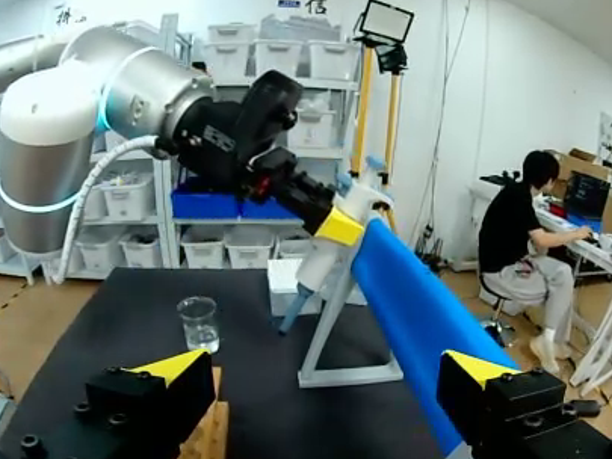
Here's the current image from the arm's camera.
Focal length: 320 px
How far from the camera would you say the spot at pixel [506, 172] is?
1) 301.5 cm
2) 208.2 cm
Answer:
2) 208.2 cm
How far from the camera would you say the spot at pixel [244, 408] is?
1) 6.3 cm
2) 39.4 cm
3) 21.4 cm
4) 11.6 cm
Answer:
2) 39.4 cm
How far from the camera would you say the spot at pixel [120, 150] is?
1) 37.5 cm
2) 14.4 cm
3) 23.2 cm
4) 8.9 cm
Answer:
3) 23.2 cm
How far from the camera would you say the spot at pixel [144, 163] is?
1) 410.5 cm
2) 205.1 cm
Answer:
2) 205.1 cm
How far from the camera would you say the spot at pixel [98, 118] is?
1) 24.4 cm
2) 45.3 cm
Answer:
1) 24.4 cm
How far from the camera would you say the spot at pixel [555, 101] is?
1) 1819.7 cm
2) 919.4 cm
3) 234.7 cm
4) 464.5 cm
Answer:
3) 234.7 cm
